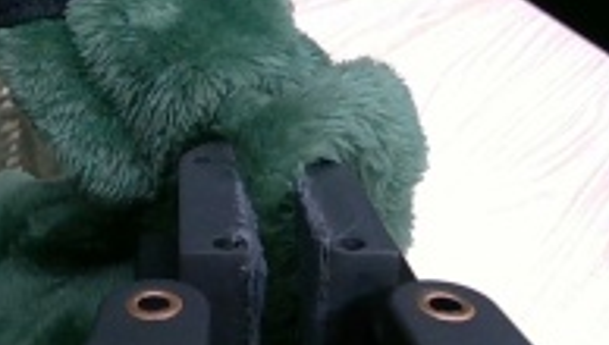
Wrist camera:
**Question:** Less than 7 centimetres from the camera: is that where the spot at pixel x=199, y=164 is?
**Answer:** no

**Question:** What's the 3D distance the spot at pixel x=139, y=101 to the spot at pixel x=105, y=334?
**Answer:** 6.0 centimetres

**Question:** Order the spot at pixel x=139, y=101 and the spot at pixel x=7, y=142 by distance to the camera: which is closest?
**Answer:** the spot at pixel x=139, y=101

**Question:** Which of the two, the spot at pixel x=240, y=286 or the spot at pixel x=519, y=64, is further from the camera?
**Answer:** the spot at pixel x=519, y=64

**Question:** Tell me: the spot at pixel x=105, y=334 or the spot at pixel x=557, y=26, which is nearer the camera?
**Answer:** the spot at pixel x=105, y=334

